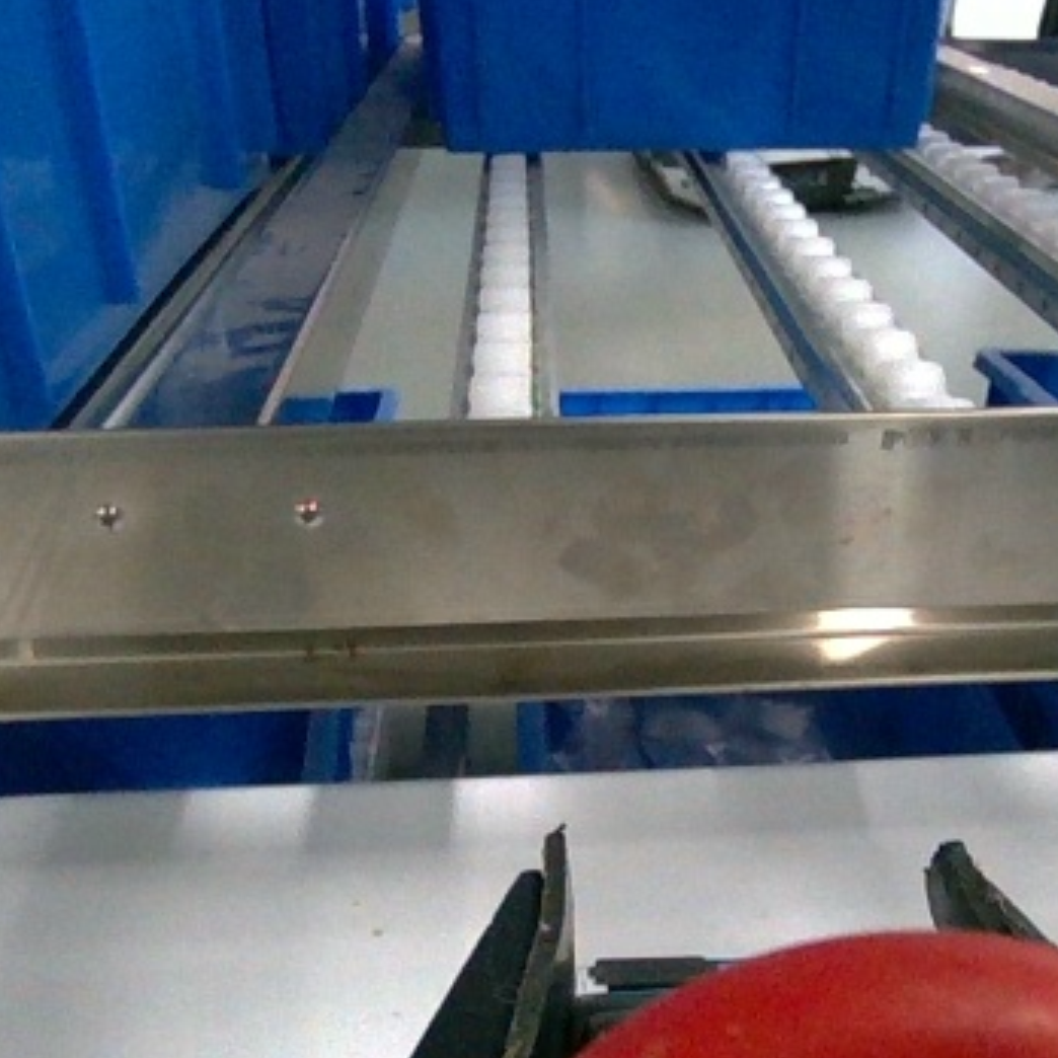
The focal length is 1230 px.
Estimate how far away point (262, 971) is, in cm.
41.2
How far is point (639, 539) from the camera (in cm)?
36.4
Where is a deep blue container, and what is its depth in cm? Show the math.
Location: (594, 19)
Edges: (424, 21), (937, 21)
Size in the image = 937 − 424 = 513 px
Real size ≈ 31.7 cm
Depth = focal length × real size / size in the image = 1230 × 31.7 / 513 = 76.0 cm
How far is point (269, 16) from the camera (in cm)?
67.8
